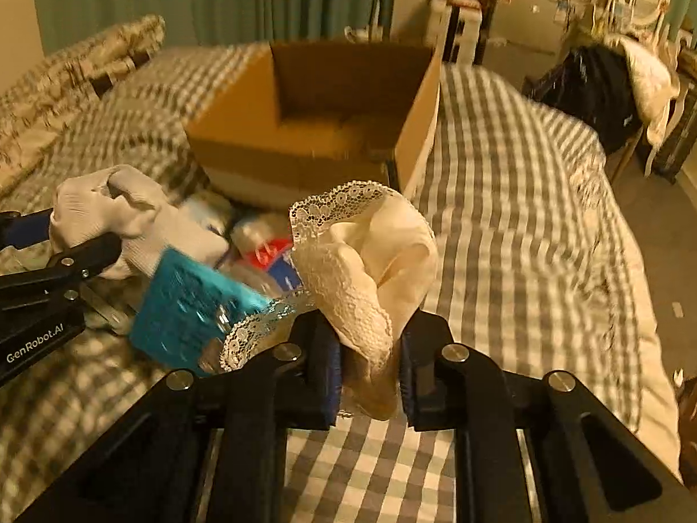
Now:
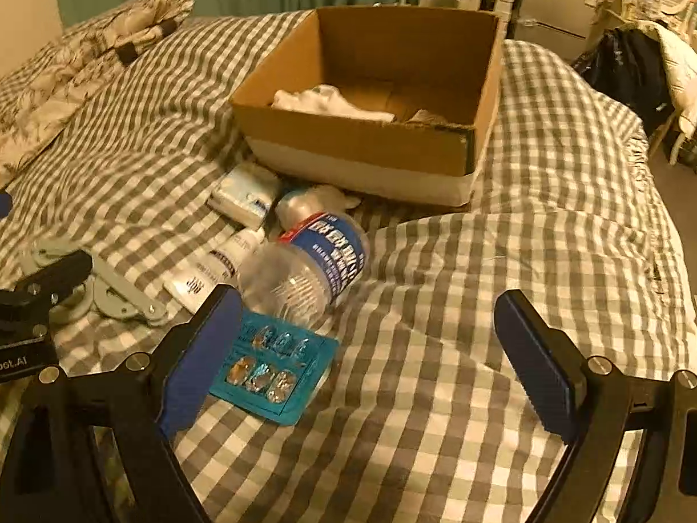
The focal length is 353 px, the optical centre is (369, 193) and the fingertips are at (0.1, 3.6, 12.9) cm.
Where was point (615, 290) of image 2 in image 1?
[536, 307]
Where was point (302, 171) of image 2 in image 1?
[251, 197]
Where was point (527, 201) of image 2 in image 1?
[458, 223]
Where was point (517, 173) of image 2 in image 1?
[452, 196]
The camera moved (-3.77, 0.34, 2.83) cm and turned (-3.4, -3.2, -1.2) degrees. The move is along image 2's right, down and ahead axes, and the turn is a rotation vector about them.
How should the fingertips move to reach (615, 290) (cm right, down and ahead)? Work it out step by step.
Match in image 1: (536, 307)
Lens distortion: too large to triangulate
Estimated depth ≈ 18.8 cm
Right of the camera ≈ 16.6 cm
Down from the camera ≈ 6.6 cm
Offset = (right, down, depth) − fingertips = (16.6, 6.6, 18.8) − (0.1, 3.6, 12.9) = (16.5, 3.0, 5.9) cm
Between the fingers? no
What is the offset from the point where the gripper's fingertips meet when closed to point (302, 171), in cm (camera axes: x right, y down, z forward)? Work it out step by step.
Match in image 1: (251, 197)
Lens distortion: too large to triangulate
Estimated depth ≈ 31.9 cm
Right of the camera = (x − centre x) × depth / focal length = (302 − 369) × 31.9 / 353 = -6.1 cm
Down from the camera = (y − centre y) × depth / focal length = (171 − 193) × 31.9 / 353 = -2.0 cm
Offset = (right, down, depth) − fingertips = (-6.1, -2.0, 31.9) − (0.1, 3.6, 12.9) = (-6.2, -5.6, 19.0) cm
Between the fingers? no
